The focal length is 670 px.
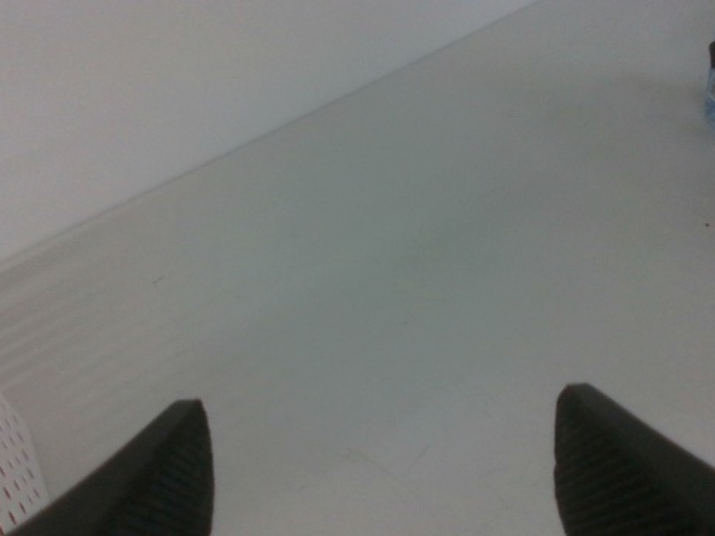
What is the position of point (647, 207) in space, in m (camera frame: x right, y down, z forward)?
(0.212, -0.044, 0.490)

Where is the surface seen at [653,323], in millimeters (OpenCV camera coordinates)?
(186, 35, 420)

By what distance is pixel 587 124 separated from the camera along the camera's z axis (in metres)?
0.573

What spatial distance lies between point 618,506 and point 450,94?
23.31 inches

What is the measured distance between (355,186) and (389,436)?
247 millimetres

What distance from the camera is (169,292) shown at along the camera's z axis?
21.13 inches

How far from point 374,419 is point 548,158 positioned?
0.891ft

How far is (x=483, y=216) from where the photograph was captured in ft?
1.707

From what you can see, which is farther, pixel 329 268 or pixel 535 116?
pixel 535 116

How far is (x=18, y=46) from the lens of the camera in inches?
19.94

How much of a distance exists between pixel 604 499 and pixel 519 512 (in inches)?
11.06

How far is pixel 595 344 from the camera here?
16.49 inches

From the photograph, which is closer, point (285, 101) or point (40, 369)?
point (40, 369)

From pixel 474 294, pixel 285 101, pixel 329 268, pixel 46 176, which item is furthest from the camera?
pixel 285 101

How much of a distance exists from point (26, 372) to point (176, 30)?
293 millimetres

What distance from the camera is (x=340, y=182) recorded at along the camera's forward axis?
23.17 inches

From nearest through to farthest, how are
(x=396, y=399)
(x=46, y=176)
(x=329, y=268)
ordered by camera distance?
1. (x=396, y=399)
2. (x=329, y=268)
3. (x=46, y=176)

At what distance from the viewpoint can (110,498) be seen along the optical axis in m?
0.083

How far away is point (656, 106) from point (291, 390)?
38.9cm

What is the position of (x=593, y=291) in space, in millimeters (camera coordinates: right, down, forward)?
(158, 15, 448)

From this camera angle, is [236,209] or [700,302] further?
[236,209]

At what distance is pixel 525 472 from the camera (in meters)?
0.371

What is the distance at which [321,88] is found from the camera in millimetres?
656
